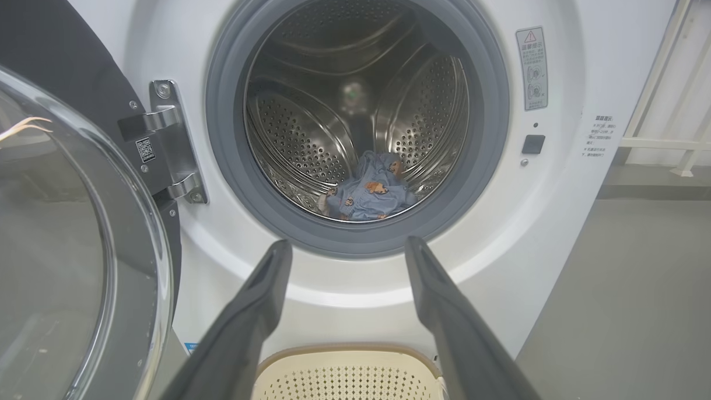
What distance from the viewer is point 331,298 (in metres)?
0.419

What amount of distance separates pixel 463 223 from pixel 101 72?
0.398 meters

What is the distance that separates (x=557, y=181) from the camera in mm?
329

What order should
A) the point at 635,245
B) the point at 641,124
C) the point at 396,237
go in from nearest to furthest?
the point at 396,237
the point at 635,245
the point at 641,124

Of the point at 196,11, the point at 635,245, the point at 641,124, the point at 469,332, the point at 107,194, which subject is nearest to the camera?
the point at 469,332

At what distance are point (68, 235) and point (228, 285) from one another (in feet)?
0.663

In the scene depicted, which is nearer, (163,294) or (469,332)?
(469,332)

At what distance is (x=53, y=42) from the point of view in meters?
0.169

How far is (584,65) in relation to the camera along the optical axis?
26.6cm

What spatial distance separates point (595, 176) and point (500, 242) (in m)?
0.134

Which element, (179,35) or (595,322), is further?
(595,322)

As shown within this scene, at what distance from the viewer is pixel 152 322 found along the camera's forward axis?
201 mm

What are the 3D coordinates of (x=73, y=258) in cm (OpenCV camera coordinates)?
(-22.4, 4.6, 21.5)

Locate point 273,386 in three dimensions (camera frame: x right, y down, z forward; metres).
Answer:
(-0.128, 0.291, 0.441)

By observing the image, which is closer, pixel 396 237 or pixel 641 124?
pixel 396 237

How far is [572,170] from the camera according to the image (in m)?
0.320

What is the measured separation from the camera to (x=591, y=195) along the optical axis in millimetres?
337

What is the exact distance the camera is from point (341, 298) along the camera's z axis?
16.58 inches

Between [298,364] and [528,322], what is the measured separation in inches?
14.61

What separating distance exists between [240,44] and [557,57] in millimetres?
312

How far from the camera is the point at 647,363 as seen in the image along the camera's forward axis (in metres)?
0.548

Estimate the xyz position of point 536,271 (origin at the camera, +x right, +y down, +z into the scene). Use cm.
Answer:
(25.2, 10.0, 39.5)

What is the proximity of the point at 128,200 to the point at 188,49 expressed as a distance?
6.67 inches
